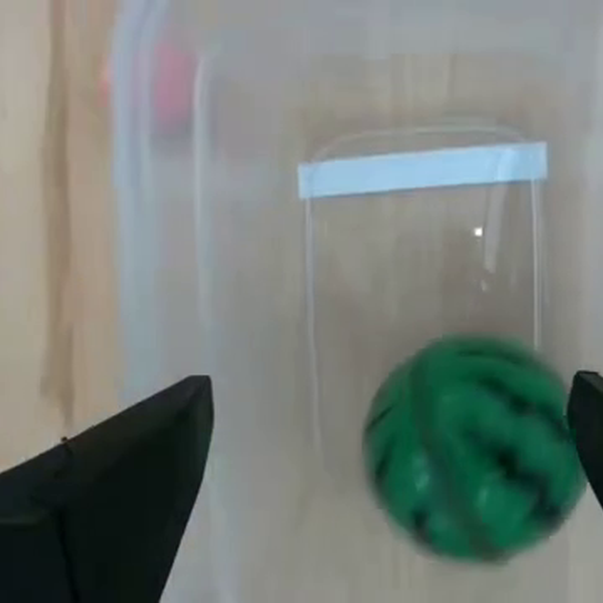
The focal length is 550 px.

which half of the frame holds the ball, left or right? Right.
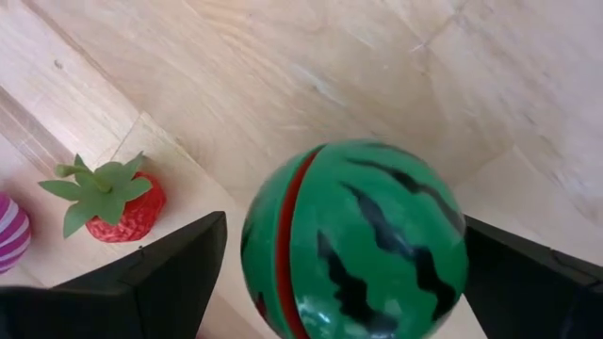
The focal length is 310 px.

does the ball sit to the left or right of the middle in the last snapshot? Left.
